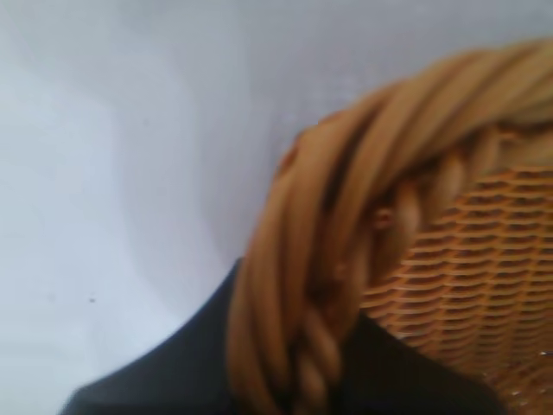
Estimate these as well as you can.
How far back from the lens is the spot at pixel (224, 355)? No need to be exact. 7 cm
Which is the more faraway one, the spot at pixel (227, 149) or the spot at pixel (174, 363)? The spot at pixel (227, 149)
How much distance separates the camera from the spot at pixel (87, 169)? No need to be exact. 16 cm
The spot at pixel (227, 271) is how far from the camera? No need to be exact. 19 cm
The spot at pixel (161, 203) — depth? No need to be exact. 17 cm
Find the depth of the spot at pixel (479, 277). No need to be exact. 17 cm
